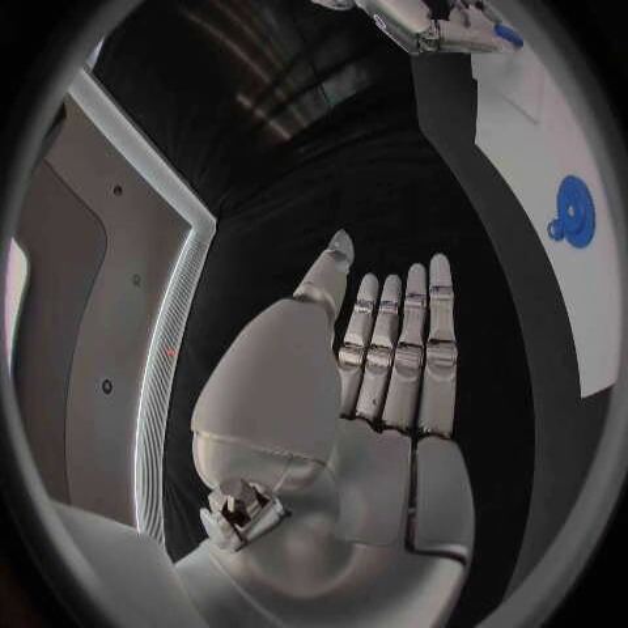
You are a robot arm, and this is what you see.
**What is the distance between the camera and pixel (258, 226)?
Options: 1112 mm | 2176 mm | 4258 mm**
1112 mm

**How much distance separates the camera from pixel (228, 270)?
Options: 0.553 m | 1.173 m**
1.173 m

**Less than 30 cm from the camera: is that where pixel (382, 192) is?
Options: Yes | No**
No

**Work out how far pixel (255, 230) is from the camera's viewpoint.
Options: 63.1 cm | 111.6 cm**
111.6 cm

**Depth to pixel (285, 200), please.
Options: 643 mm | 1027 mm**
1027 mm

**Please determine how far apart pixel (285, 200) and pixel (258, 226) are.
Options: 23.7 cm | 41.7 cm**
23.7 cm

